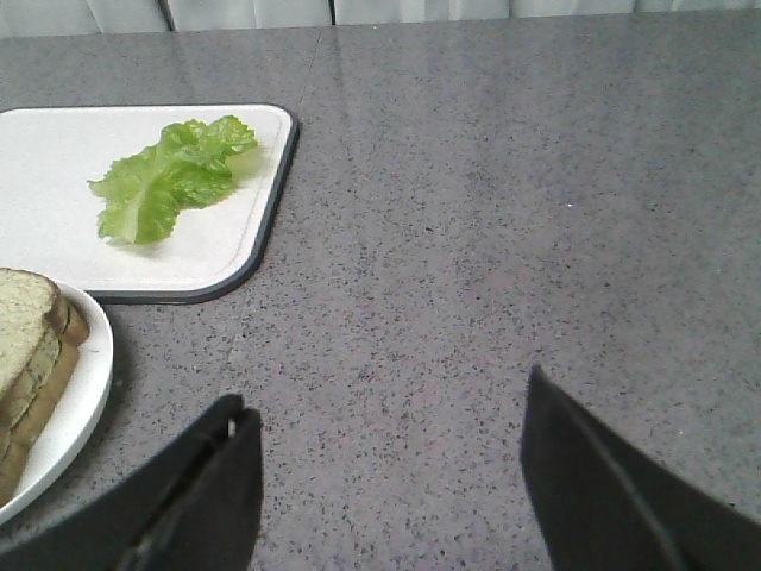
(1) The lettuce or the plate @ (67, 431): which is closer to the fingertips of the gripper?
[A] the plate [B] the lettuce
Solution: [A]
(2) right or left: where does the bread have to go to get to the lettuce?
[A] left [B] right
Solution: [B]
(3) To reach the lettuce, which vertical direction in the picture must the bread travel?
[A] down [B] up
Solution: [B]
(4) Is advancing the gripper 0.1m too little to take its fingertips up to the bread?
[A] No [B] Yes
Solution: [B]
